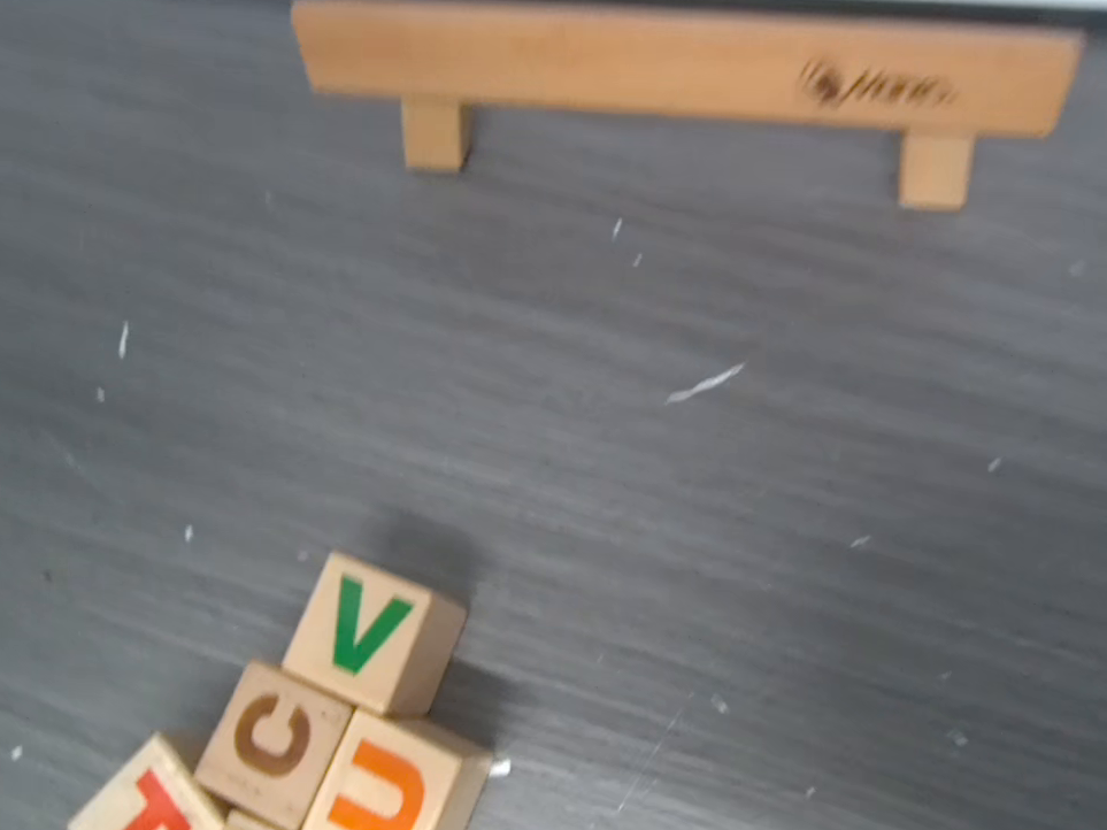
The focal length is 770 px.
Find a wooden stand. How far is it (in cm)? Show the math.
Location: (690, 72)
Opposite edges: (309, 78), (1054, 124)
Size in the image = √((1054 - 309)² + (124 - 78)²) = 746 px
True size ≈ 19.1 cm
Depth = focal length × true size / size in the image = 770 × 19.1 / 746 = 19.7 cm
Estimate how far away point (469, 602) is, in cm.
21.7
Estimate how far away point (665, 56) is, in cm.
19.2
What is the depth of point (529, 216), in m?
0.24
